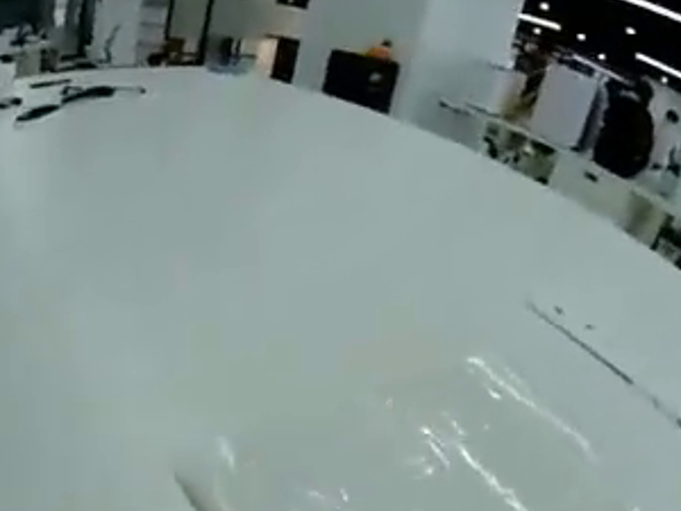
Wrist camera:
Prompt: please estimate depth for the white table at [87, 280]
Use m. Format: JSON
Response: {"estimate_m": 0.31}

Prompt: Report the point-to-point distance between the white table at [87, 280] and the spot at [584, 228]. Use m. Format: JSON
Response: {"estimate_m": 0.85}

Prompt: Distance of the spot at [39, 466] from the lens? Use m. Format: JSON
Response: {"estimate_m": 0.17}

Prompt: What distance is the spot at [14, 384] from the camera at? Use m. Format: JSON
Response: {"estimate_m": 0.21}

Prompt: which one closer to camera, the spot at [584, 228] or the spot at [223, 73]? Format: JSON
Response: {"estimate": "spot at [584, 228]"}

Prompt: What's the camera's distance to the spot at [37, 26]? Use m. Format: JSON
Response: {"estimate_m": 4.71}

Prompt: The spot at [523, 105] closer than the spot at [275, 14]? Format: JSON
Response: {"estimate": true}

